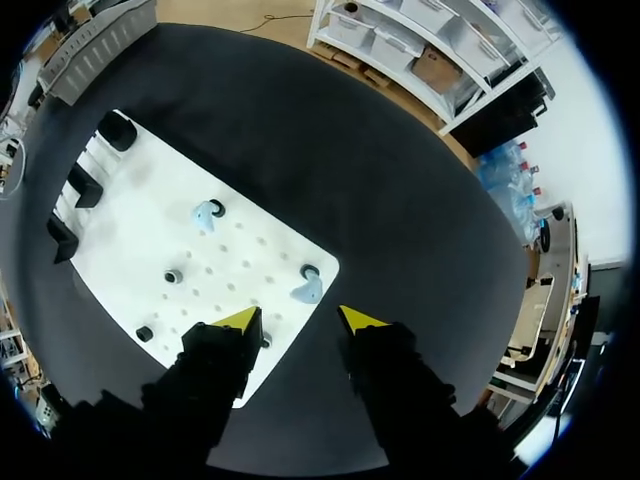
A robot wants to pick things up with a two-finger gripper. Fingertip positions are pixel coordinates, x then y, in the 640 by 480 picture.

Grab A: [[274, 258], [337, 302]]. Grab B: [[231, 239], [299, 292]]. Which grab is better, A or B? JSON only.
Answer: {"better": "A", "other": "finger_hits_object"}

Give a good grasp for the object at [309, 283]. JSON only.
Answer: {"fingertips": [[286, 265], [327, 300]]}

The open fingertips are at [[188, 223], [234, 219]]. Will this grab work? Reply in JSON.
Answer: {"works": true}

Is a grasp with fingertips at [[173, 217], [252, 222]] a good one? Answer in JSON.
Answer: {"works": true}

